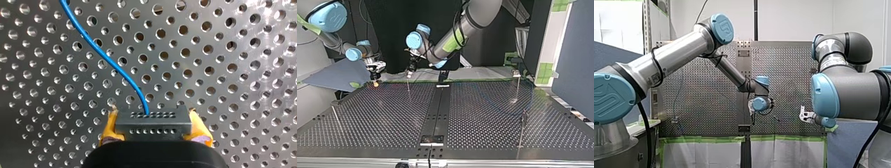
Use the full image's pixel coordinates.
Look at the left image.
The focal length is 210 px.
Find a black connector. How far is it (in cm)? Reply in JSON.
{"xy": [154, 128], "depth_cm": 11.2}
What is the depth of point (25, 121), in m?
0.238
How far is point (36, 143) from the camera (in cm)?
24.8
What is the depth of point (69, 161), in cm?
25.1
